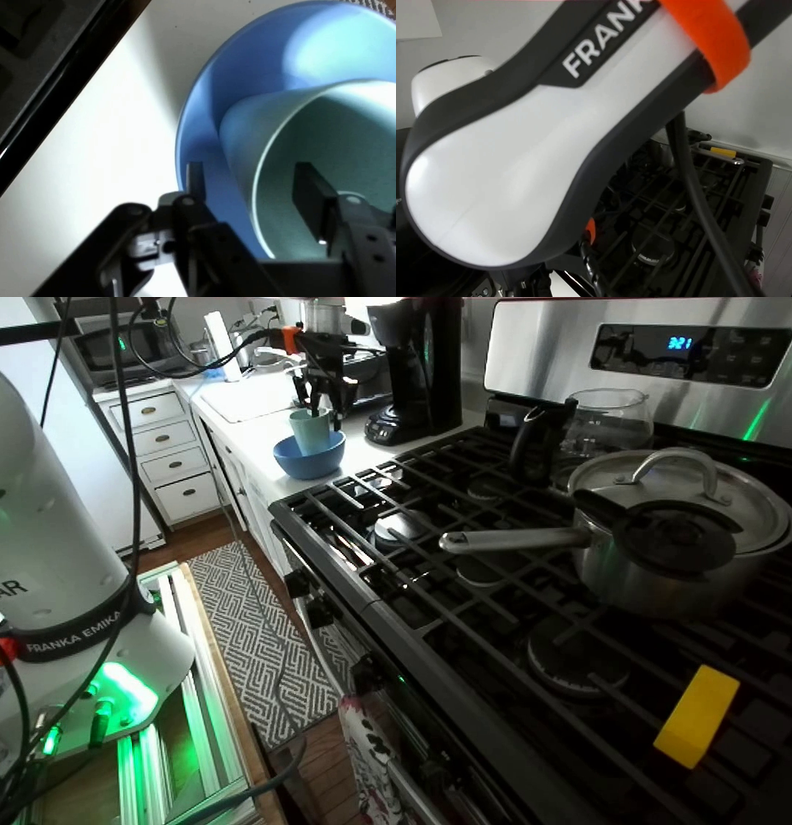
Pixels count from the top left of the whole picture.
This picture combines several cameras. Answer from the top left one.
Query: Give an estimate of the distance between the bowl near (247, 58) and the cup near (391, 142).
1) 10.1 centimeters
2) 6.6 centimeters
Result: 1) 10.1 centimeters
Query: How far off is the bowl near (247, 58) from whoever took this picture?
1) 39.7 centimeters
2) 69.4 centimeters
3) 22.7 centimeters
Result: 3) 22.7 centimeters
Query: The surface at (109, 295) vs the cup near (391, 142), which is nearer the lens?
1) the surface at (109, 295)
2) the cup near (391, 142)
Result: 1) the surface at (109, 295)
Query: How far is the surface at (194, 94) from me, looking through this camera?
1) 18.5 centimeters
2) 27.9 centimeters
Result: 1) 18.5 centimeters
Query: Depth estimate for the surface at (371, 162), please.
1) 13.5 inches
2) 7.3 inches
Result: 2) 7.3 inches
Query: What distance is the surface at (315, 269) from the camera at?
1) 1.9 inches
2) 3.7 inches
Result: 2) 3.7 inches
